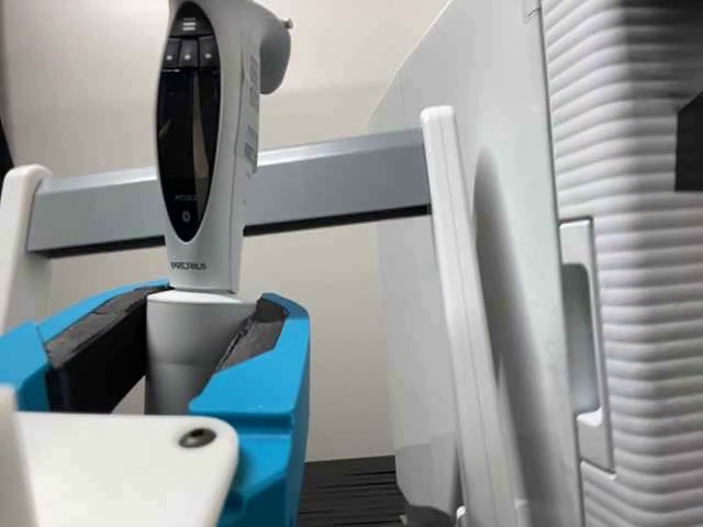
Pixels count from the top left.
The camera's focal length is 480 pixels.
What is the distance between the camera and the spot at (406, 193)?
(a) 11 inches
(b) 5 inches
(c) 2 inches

a

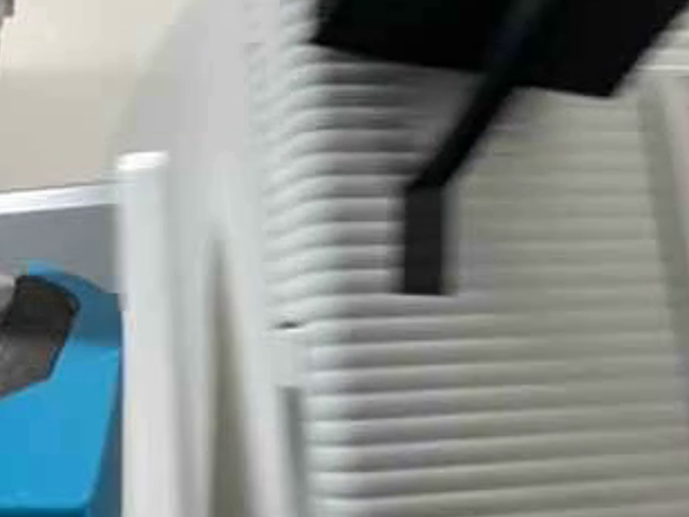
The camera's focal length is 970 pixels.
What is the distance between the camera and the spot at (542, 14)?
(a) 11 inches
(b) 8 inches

a

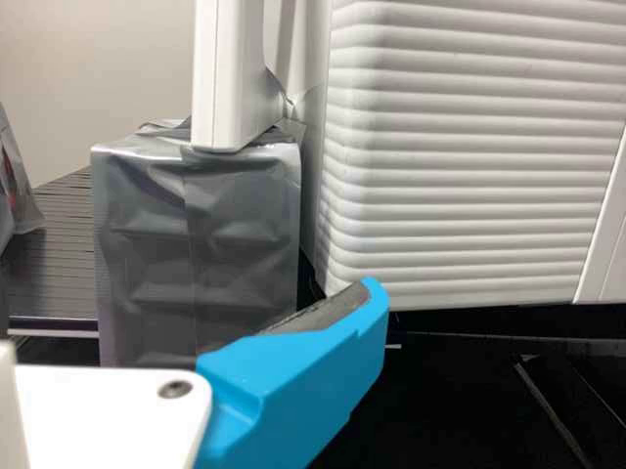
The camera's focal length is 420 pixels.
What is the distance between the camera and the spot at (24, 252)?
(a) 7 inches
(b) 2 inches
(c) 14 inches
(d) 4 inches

c

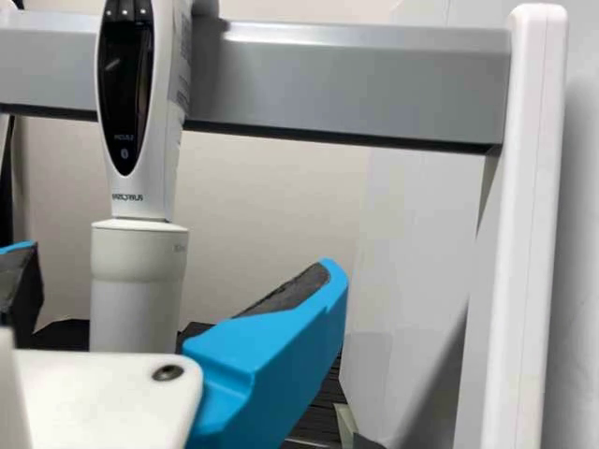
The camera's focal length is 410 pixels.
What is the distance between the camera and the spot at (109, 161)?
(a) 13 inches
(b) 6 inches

b

